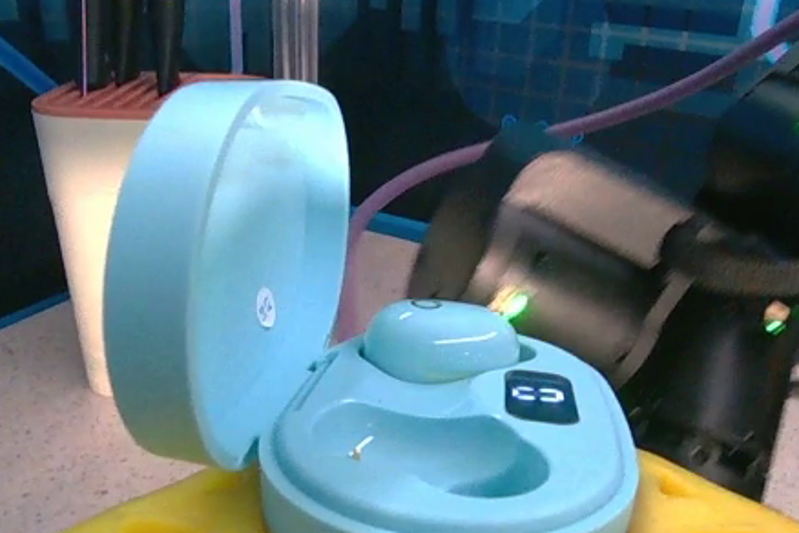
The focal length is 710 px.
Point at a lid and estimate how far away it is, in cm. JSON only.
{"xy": [227, 247], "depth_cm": 8.0}
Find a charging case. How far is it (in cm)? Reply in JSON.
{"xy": [446, 508], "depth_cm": 5.8}
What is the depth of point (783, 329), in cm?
21.2
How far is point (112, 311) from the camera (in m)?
0.056
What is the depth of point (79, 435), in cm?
44.9
